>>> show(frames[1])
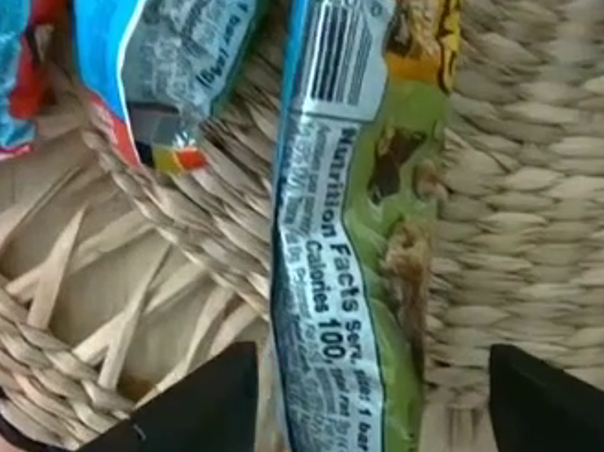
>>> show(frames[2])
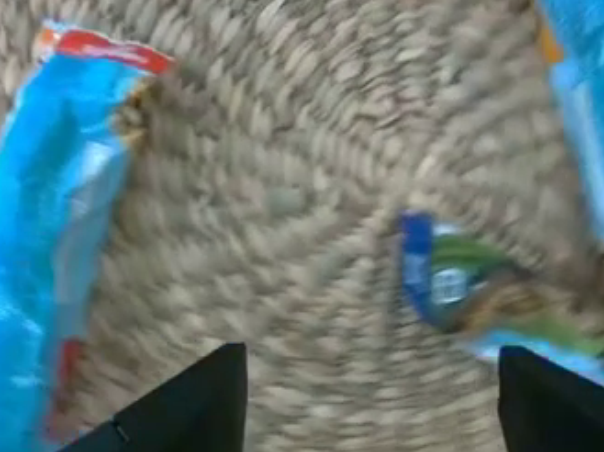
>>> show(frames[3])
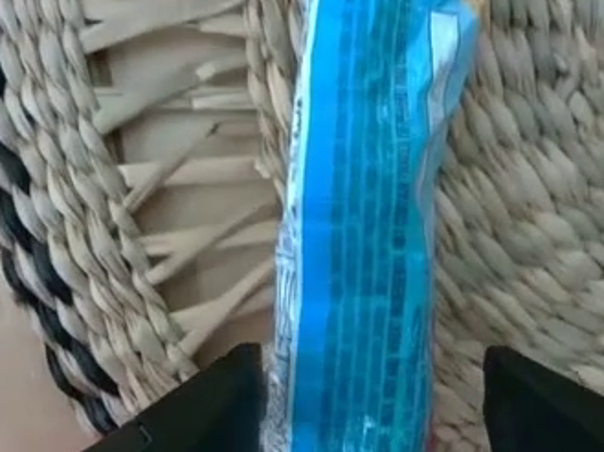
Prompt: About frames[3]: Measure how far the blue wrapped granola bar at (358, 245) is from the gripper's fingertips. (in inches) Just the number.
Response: 0.9

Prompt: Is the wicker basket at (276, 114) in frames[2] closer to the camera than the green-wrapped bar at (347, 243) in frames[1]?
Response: No.

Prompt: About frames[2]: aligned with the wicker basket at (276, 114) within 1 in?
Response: No.

